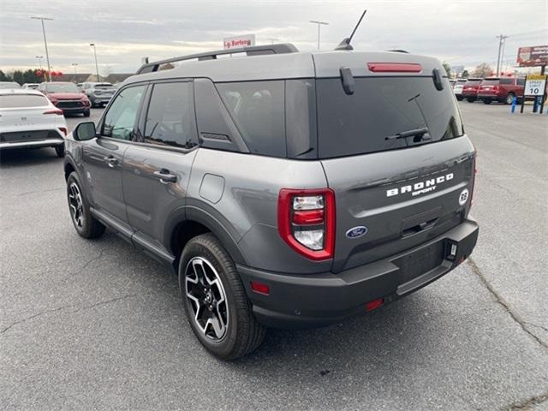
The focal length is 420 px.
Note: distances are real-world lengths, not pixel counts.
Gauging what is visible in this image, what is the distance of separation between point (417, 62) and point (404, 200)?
964 mm

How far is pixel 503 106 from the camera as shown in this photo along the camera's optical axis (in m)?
28.0

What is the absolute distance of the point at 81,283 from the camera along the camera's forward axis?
12.6 ft

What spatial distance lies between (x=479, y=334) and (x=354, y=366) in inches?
39.2

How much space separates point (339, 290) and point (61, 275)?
118 inches

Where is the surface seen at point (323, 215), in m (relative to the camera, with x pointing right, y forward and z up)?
(0.25, 2.15, -0.05)

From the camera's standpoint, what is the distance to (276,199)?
2.16 m

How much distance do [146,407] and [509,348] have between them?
7.75 feet

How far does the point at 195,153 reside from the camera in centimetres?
275

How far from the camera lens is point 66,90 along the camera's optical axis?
64.1 feet

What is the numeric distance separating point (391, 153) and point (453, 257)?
91cm

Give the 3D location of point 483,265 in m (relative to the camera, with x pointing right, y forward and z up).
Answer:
(2.03, 4.08, -0.59)

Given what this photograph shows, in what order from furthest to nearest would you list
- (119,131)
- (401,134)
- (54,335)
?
(119,131)
(54,335)
(401,134)

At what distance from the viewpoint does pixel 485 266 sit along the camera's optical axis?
160 inches

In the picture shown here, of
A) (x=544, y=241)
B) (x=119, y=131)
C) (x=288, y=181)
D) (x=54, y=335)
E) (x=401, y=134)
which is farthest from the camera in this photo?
(x=544, y=241)

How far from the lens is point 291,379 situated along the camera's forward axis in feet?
8.55

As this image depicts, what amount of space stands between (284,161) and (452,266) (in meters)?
1.45

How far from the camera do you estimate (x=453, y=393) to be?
8.04 feet

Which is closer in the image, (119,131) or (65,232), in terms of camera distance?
(119,131)

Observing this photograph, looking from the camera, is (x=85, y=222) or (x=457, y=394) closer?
(x=457, y=394)

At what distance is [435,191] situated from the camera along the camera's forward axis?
104 inches

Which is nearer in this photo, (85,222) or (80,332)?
(80,332)

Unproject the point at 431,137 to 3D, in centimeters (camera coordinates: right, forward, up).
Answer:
(102, 272, 44)
